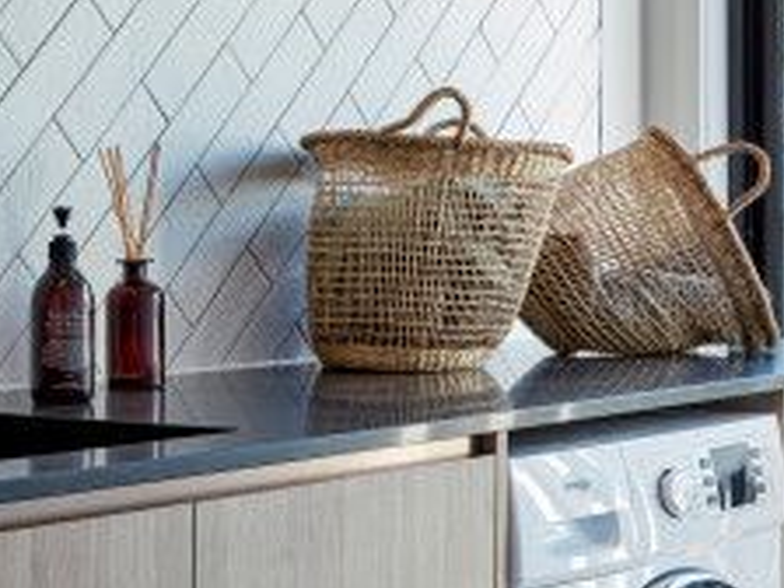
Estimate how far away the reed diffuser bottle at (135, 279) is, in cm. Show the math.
Opposite edges: (121, 151), (126, 394)
True span ≈ 29.2 cm
Span in the image = √((126 − 121)² + (394 − 151)²) = 243 px
Focal length ≈ 2320 px
Depth = focal length × true span / span in the image = 2320 × 29.2 / 243 = 278.8 cm
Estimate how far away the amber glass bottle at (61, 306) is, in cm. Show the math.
Opposite edges: (62, 205), (61, 408)
True span ≈ 23.2 cm
Span in the image = √((62 − 61)² + (408 − 205)²) = 203 px
Depth = focal length × true span / span in the image = 2320 × 23.2 / 203 = 265.1 cm
